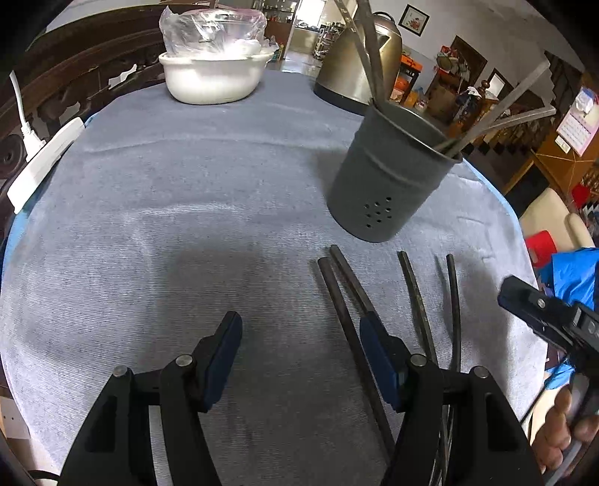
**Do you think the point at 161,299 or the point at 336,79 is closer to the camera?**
The point at 161,299

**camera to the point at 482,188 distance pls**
37.0 centimetres

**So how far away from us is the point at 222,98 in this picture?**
26.2 centimetres

